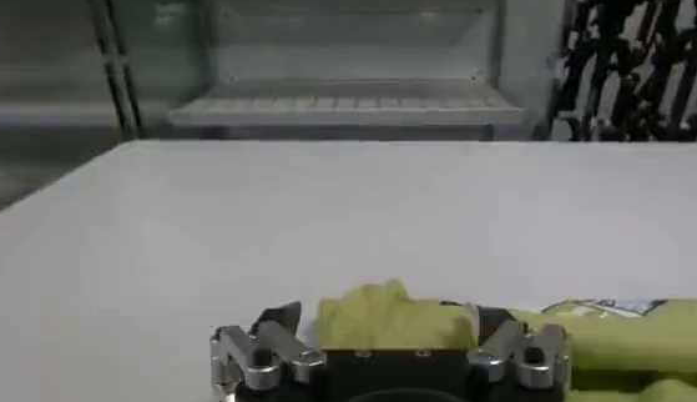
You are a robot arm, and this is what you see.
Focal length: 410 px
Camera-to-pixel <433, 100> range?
It's about 44.7 in away.

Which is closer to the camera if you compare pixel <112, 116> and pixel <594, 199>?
Looks like pixel <594, 199>.

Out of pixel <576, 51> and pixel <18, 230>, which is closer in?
Pixel <18, 230> is the nearer one.

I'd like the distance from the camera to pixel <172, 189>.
18.3 in.

